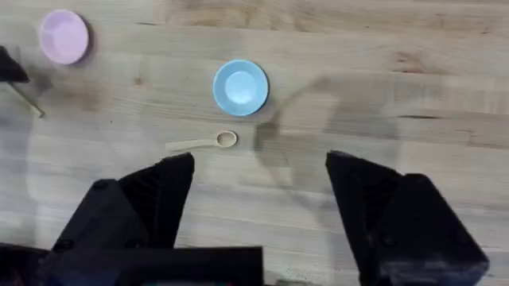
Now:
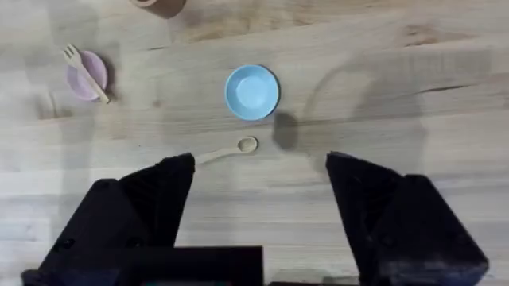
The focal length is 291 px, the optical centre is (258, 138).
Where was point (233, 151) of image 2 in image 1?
[211, 143]
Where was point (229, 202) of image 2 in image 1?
[197, 194]
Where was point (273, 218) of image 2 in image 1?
[240, 215]
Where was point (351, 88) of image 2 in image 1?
[336, 101]
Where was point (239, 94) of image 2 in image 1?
[228, 88]
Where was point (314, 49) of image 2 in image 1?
[308, 57]
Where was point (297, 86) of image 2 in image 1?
[286, 90]
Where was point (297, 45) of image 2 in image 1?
[293, 50]
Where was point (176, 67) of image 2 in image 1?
[165, 48]
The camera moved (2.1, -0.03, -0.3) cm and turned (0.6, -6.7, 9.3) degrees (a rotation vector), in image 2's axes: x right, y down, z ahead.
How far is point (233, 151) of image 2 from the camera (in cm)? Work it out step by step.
Match in image 1: (211, 143)
Lens distortion: small
With the camera's turn undone = (211, 143) rotated by (-0.6, 6.7, -9.3) degrees = (247, 151)
Shift in x = 247 - 233 = 14 px
Pixels from centre = 247 - 258 = -11 px
Depth = (focal length * move right - pixels from centre * move ahead) / shift = (291 * 2.1 - (-11) * (-0.3)) / 14 = (611.1 - 3.3) / 14 = 607.8 / 14 = 43.4 cm
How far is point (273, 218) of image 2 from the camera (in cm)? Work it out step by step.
Match in image 1: (240, 215)
Lens distortion: small
With the camera's turn undone = (240, 215) rotated by (-0.6, 6.7, -9.3) degrees = (287, 218)
Shift in x = 287 - 273 = 14 px
Pixels from centre = 287 - 258 = 29 px
Depth = (focal length * move right - pixels from centre * move ahead) / shift = (291 * 2.1 - 29 * (-0.3)) / 14 = (611.1 - (-8.7)) / 14 = 619.8 / 14 = 44.3 cm
